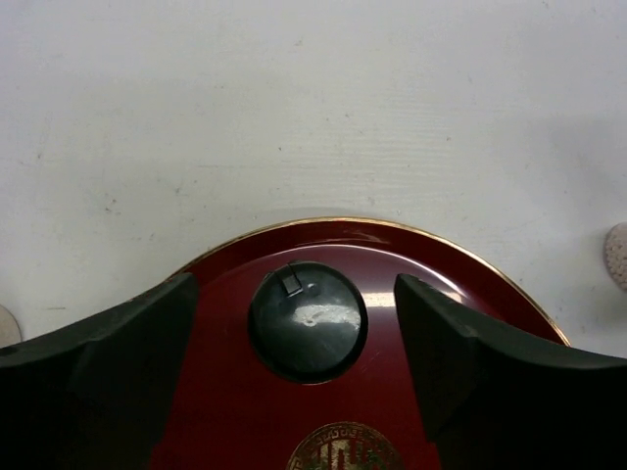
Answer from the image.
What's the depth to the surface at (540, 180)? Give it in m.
Depth: 0.276 m.
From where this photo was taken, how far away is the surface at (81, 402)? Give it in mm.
76 mm from the camera.
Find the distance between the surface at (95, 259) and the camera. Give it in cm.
23.1 cm.
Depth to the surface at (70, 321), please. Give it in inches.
I'd say 8.7 in.
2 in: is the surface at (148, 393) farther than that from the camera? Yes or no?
Yes
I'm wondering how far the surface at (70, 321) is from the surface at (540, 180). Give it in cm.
32.6 cm or so.
